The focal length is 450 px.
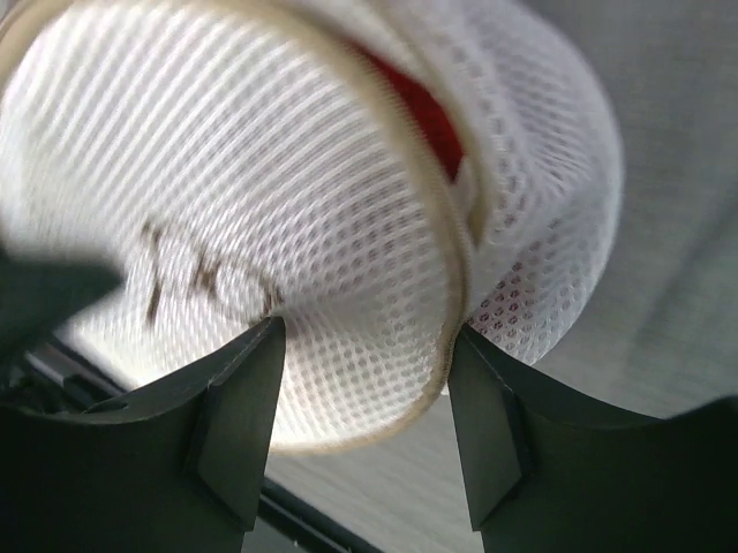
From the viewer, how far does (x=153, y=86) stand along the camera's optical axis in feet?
0.407

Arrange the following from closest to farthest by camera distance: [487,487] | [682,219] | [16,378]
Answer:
[487,487], [682,219], [16,378]

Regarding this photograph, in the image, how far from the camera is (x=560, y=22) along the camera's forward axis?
5.85 inches

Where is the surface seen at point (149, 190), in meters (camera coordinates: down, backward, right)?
(-0.027, -0.140, -0.069)

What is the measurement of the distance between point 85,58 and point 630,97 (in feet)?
0.544

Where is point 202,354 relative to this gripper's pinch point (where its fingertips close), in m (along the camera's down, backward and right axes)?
(0.009, -0.004, -0.054)

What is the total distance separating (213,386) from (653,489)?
0.071 meters

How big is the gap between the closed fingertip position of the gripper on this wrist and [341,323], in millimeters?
17

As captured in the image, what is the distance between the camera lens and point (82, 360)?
37.4cm

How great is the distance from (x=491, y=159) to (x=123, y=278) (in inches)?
5.03

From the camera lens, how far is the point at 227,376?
0.304ft

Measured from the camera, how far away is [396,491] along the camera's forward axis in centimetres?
23.7

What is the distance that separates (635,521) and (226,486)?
7.4 centimetres

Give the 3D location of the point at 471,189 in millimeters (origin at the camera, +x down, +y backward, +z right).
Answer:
(-22, -116, 26)

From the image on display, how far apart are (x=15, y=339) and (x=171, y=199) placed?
77mm

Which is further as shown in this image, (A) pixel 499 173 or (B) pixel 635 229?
(B) pixel 635 229

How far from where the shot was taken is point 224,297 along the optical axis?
0.143 meters

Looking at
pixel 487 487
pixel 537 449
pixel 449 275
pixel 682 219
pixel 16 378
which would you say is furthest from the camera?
pixel 16 378

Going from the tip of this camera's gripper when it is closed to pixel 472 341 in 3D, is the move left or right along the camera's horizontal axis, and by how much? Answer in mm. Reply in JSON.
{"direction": "right", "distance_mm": 29}

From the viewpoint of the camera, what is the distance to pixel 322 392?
0.149 metres

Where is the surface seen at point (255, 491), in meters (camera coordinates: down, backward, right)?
(0.055, -0.114, -0.029)

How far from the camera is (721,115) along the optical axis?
0.134 metres

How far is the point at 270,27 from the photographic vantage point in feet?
0.351

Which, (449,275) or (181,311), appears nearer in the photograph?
(449,275)

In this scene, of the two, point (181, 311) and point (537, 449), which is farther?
point (181, 311)

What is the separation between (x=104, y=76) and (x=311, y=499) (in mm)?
245

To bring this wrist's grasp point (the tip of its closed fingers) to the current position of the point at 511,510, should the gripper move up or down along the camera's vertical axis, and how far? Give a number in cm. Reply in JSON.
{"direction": "down", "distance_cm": 2.4}
